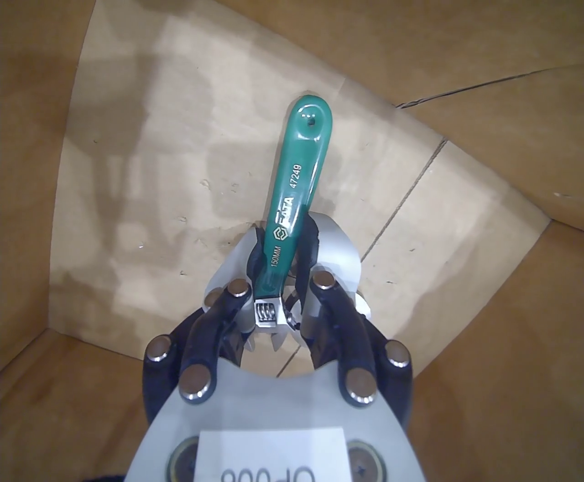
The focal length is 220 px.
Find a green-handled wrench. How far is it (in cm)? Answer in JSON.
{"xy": [309, 128], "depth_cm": 10.0}
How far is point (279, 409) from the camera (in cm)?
5.2
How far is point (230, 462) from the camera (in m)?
0.042
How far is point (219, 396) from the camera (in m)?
0.054
